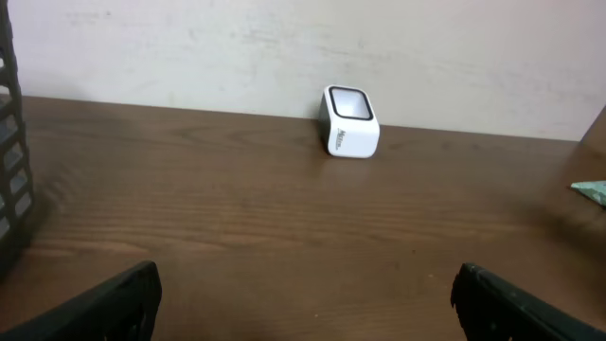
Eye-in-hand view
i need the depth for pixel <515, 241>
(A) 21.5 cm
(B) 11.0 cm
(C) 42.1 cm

(C) 42.1 cm

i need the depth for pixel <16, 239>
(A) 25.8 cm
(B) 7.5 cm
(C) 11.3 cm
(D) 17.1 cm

(A) 25.8 cm

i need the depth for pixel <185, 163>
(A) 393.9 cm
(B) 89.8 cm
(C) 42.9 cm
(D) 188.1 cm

(C) 42.9 cm

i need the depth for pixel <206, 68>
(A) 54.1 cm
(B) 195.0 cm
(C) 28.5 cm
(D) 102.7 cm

(A) 54.1 cm

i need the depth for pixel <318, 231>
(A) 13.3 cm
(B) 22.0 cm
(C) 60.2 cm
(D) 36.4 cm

(D) 36.4 cm

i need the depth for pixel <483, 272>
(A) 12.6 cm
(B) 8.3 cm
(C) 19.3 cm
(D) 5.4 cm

(B) 8.3 cm

